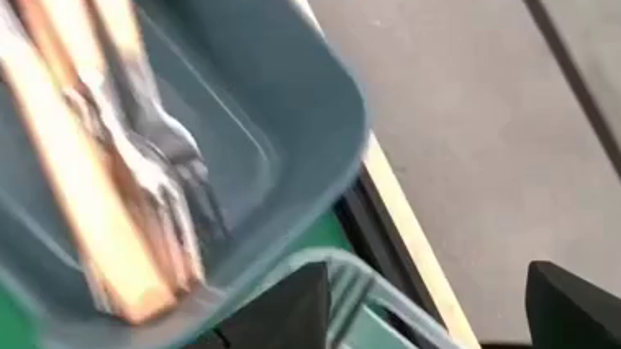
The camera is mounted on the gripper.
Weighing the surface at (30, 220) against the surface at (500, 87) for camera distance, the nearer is the surface at (30, 220).
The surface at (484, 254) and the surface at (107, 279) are 1.2 meters apart.
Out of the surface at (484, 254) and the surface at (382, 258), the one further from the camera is the surface at (484, 254).
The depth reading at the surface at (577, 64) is 1.6 meters.
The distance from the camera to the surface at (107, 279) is 0.2 meters.
